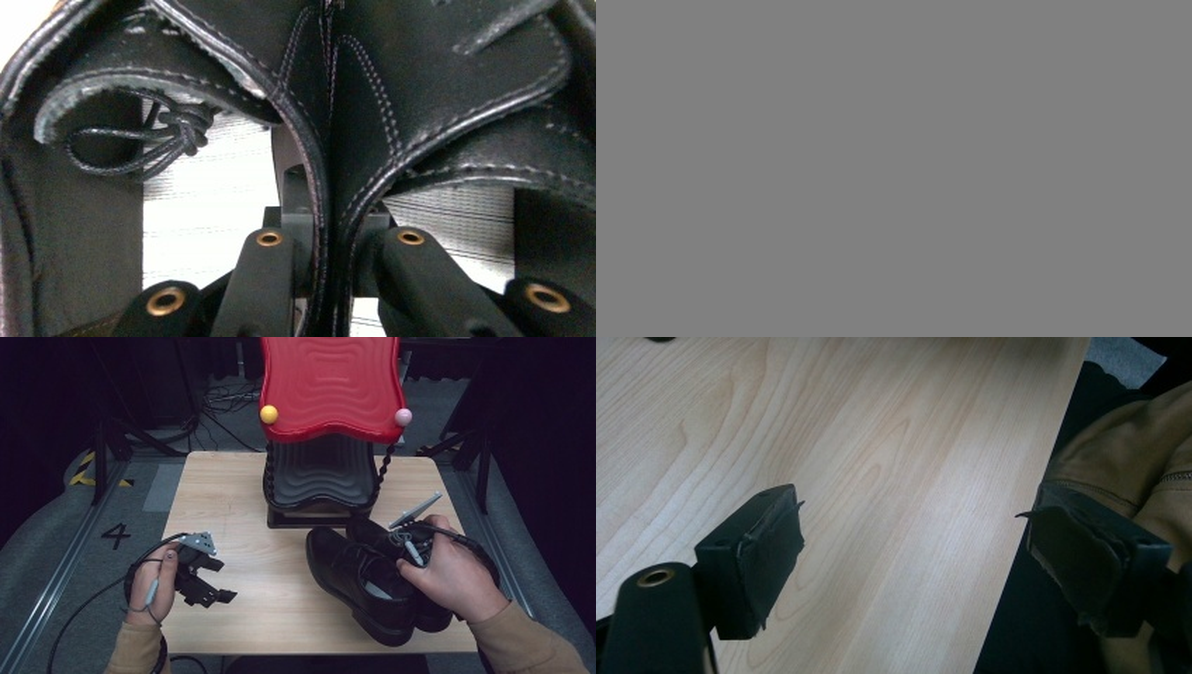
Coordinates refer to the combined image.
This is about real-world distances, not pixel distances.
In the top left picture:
As the crow flies, the spot at pixel (494, 249) to the spot at pixel (321, 244) is 18.4 cm.
As the crow flies, the spot at pixel (513, 244) to the spot at pixel (481, 272) is 3.0 cm.
As the crow flies, the spot at pixel (505, 265) to the spot at pixel (245, 256) is 20.9 cm.
In this image, the depth of the spot at pixel (245, 256) is roughly 6.8 cm.
